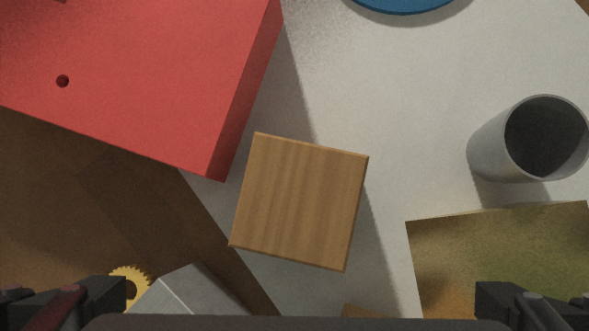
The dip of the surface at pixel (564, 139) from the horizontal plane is 88°.
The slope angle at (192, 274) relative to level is 90°.
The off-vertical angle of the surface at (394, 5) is 89°.
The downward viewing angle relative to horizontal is 83°.
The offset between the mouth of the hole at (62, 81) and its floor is 0.2 inches.
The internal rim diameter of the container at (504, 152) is 1.3 inches.
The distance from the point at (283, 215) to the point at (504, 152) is 3.5 inches.
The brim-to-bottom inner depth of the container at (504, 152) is 1.7 inches.
